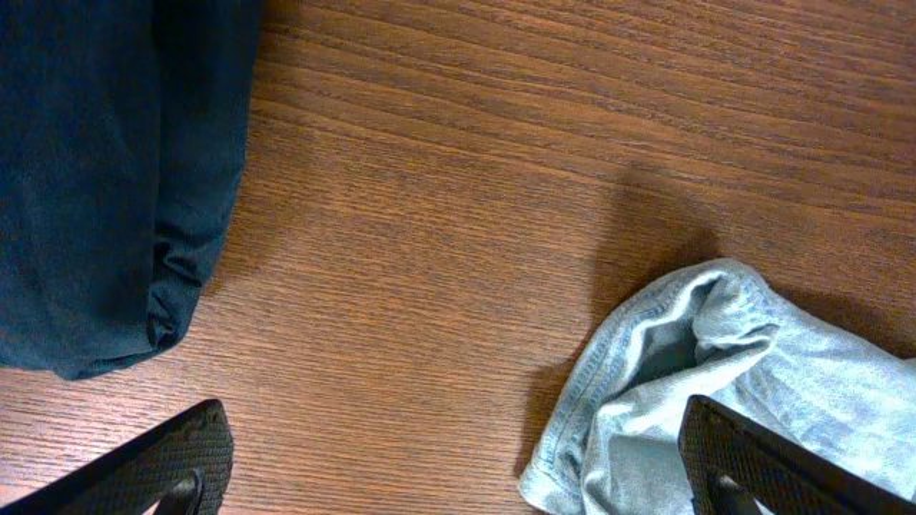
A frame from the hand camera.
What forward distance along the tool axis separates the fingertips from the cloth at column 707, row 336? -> About 5.3 centimeters.
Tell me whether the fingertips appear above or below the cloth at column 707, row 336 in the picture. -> Below.
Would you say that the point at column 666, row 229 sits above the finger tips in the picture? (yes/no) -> Yes.
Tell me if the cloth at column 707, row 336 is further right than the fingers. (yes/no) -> yes
